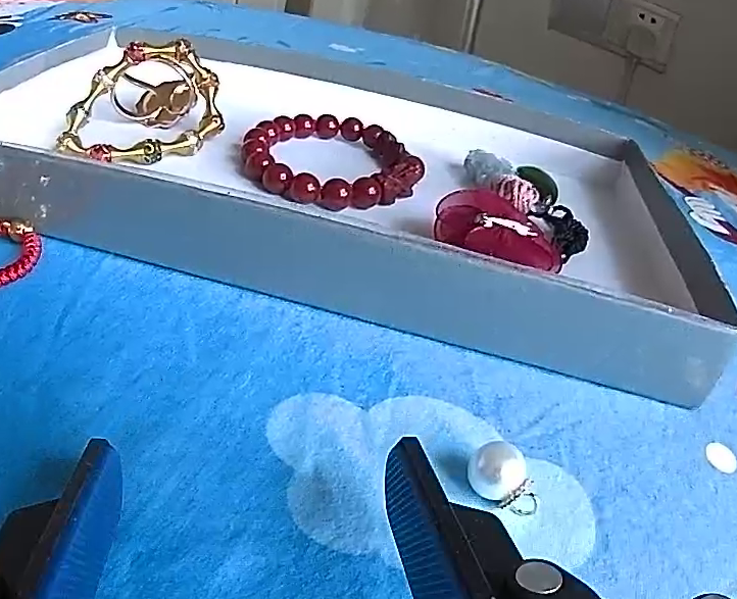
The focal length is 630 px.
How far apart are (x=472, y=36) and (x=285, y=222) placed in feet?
2.319

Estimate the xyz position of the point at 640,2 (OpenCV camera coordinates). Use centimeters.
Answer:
(38.8, -39.6, 73.7)

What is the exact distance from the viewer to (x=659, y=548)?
0.461 feet

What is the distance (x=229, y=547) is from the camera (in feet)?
0.390

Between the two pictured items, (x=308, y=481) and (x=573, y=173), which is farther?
(x=573, y=173)

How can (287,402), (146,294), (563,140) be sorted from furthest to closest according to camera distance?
(563,140)
(146,294)
(287,402)

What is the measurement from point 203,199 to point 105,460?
0.088 metres

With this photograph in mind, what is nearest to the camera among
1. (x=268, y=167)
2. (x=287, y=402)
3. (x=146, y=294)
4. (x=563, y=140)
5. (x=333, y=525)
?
(x=333, y=525)

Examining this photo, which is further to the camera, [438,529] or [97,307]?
[97,307]

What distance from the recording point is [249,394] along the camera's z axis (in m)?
0.155

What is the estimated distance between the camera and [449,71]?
1.566ft

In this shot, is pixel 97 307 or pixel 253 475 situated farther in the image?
pixel 97 307

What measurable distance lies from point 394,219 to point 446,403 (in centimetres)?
9.4

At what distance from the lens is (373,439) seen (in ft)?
0.500

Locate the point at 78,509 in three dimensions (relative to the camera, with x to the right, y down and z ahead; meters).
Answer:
(-0.045, 0.034, 0.088)

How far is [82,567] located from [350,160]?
222 millimetres

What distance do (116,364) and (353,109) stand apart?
20.3 cm

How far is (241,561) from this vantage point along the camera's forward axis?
117mm

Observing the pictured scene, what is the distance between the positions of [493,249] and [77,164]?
132mm

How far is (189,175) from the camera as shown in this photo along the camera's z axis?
0.792ft

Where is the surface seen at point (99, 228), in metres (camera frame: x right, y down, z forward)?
(-0.083, -0.023, 0.183)

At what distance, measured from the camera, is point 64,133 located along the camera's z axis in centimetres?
23.0

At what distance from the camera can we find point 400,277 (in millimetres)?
177
